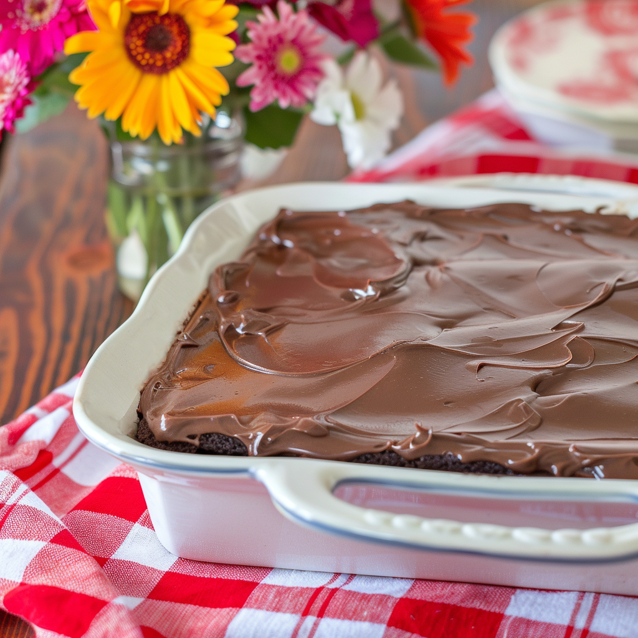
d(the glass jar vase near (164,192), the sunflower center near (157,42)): 10.8 cm
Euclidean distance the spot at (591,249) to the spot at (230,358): 21.9 cm
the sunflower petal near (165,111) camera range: 61.0 cm
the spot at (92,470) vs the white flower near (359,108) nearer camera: the spot at (92,470)
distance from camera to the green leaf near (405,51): 73.8 cm
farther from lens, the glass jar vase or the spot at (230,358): the glass jar vase
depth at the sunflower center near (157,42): 60.0 cm
